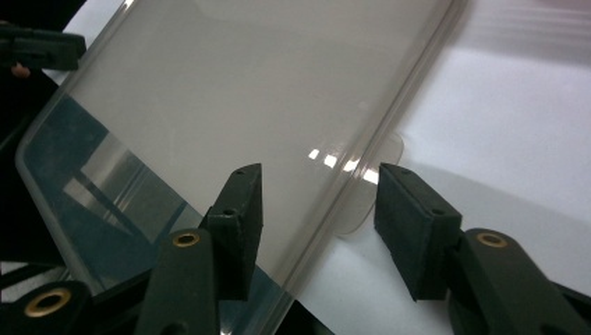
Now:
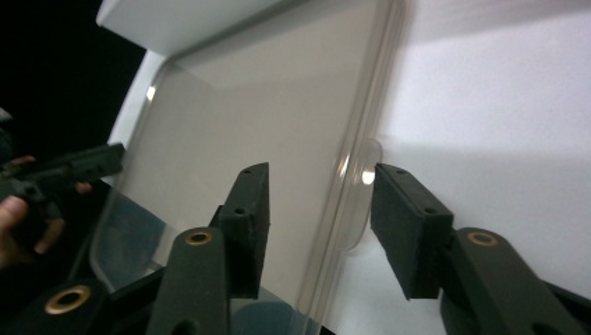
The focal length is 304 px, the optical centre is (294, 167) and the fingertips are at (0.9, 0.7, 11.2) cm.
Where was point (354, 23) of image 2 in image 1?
[409, 5]
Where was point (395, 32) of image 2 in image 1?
[448, 29]
